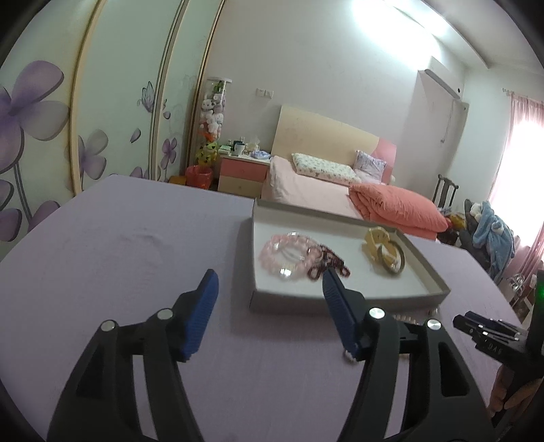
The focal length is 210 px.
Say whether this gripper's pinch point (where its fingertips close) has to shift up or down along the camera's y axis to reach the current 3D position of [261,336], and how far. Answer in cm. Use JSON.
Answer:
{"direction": "down", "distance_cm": 7.4}

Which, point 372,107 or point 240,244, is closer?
point 240,244

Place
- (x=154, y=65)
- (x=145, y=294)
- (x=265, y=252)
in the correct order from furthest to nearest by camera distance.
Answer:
(x=154, y=65) → (x=265, y=252) → (x=145, y=294)

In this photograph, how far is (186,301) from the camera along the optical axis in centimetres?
8.2

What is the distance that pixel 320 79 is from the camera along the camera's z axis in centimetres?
178.9

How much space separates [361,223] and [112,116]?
1.119 metres

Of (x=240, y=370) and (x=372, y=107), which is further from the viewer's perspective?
(x=372, y=107)

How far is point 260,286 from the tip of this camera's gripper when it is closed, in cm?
10.9

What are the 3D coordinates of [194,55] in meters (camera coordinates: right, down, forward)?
(-0.684, -1.480, 1.331)

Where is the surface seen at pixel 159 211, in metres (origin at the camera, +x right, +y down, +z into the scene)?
(-0.187, -0.016, 0.314)

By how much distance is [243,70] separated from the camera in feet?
5.635

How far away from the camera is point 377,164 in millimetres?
2093

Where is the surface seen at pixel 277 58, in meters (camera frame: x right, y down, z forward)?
(0.069, -1.672, 1.668)

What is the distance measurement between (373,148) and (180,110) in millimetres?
2067

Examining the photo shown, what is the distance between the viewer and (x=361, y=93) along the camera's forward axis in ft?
6.087

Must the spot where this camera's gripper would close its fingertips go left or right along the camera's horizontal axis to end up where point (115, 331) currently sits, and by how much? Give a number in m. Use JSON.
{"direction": "left", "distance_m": 0.059}

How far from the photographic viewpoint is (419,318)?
224 mm

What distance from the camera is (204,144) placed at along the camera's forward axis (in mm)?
1932

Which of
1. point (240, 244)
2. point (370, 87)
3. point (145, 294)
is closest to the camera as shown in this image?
point (145, 294)

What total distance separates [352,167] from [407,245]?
2.035 m

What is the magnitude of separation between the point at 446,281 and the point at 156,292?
52.7cm

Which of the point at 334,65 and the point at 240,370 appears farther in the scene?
the point at 334,65

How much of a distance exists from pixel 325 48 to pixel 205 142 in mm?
1663

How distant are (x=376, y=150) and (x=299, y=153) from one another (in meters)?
0.931

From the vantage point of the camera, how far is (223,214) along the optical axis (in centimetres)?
35.6

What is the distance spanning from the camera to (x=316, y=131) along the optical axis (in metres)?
2.014

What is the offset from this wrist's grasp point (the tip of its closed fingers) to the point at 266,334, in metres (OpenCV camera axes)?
(-0.004, 0.073, 0.049)
